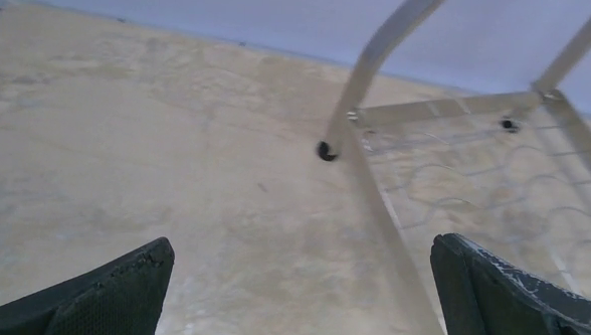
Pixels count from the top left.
* **lens-to-spot at (365, 64) distance:** 0.349 m
* **the spot at (75, 126) depth value:** 0.407 m
* **farther target (the spot at (96, 234), the spot at (576, 320)):** The spot at (96, 234)
* **the spot at (36, 76) depth (from camera):** 0.429 m
* **the spot at (132, 191) observed depth:** 0.380 m
* **camera range to the spot at (351, 255):** 0.387 m
* **real distance the spot at (75, 126) to the spot at (365, 64):** 0.265 m
* **dist the spot at (132, 191) to the spot at (576, 320):** 0.361 m
